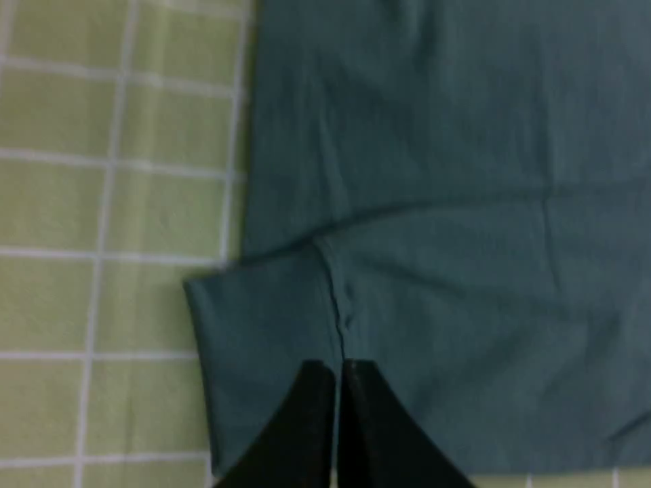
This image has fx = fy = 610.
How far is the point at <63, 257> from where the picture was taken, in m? Roughly 0.228 m
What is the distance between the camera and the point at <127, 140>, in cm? Roughly 23.9 cm
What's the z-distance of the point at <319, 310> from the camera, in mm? Roughly 253 mm
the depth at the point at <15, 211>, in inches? Roughly 8.9 in
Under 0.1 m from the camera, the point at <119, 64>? Nope
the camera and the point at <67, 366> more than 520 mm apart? Nope
